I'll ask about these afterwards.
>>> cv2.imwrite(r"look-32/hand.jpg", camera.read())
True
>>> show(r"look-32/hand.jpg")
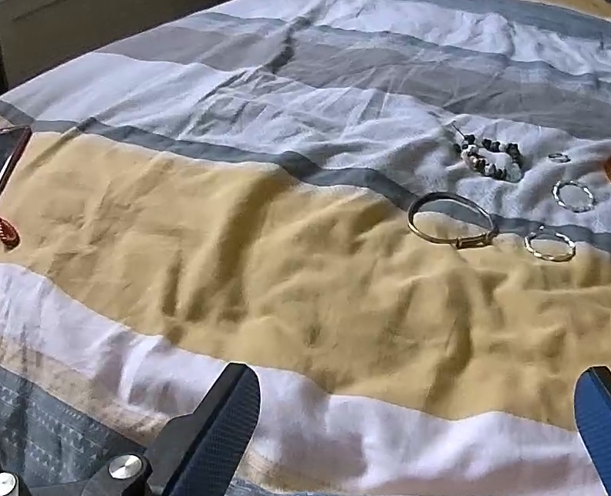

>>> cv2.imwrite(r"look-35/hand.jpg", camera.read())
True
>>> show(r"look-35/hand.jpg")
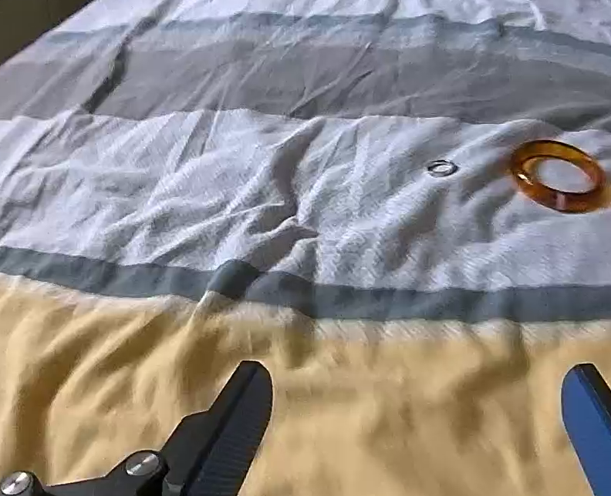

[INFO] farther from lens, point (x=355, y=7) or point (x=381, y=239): Point (x=355, y=7).
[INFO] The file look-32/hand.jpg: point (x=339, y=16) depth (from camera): 825 millimetres.
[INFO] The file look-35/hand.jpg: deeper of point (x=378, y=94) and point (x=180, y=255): Point (x=378, y=94).
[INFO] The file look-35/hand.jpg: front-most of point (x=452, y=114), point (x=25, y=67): Point (x=452, y=114).
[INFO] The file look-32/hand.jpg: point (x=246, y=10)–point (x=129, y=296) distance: 734 millimetres.
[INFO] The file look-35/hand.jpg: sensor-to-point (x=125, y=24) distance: 650 millimetres.
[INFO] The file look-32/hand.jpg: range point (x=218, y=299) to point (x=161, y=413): 88 millimetres.
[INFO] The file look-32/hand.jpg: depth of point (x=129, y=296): 312 millimetres.
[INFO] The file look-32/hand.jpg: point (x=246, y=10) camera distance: 854 millimetres.
